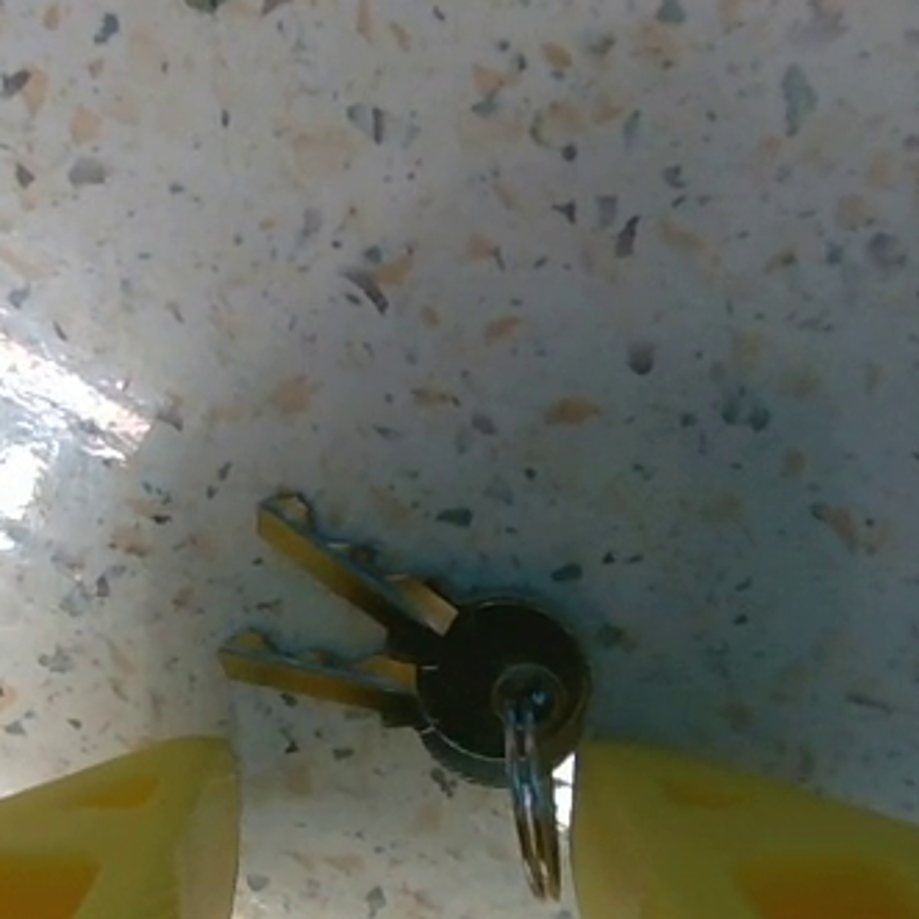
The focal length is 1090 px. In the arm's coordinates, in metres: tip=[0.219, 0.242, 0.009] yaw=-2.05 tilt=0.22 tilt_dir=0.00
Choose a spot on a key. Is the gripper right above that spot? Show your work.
Key: pixel (484, 673)
Spot straight below the gripper: (404, 783)
Gap right in the picture ≈ 0.007 m
Gap up in the picture ≈ 0.013 m
Picture right, in the arm's axes = (cos(yaw), sin(yaw)) = (cos(-2.05), sin(-2.05)) = (-0.461, -0.887)
Picture up, in the arm's axes = (-sin(yaw), cos(yaw)) = (0.887, -0.461)
Move = gap right × picture right + gap up × picture up = 0.007 × (-0.461, -0.887) + 0.013 × (0.887, -0.461) = (0.008, -0.012) m
Target = tip + move = (0.219, 0.242) + (0.008, -0.012) = (0.227, 0.230) m
Length of the move = √(0.008² + (-0.012)²) = 0.014 m
Lined up (within 0.02 m)? 0.014 < 0.02, so yes
